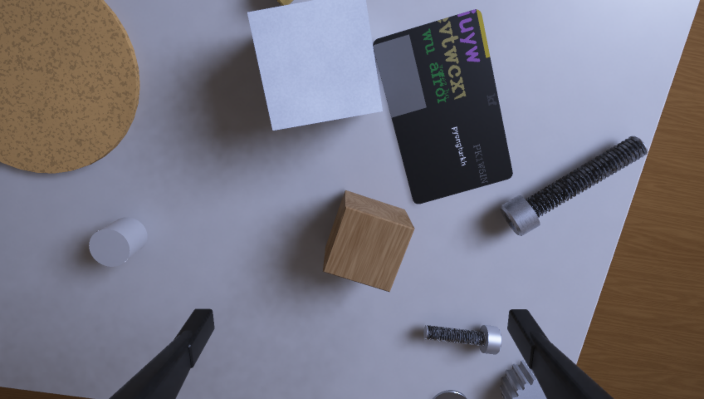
Which is the more faraway one, the gear seen at [520, 383] or the cap seen at [118, 242]?
a: the gear
b: the cap
a
Please report the distance between the lens and the spot at pixel [425, 69].
a: 0.128 meters
b: 0.357 meters
c: 0.214 meters
d: 0.598 meters
c
From this vantage point, how far off is the spot at pixel [64, 98]?
a: 0.210 meters
b: 0.837 meters
c: 0.420 meters
a
What's the front-to-back distance from the coaster seen at [64, 83] to the bolt seen at [481, 337], relative to the camera?
a: 0.018 meters
b: 0.032 meters
c: 0.010 meters
b
The spot at pixel [682, 1] vs the block seen at [315, 61], which is nearer the lens?
a: the block seen at [315, 61]
b: the spot at pixel [682, 1]
a
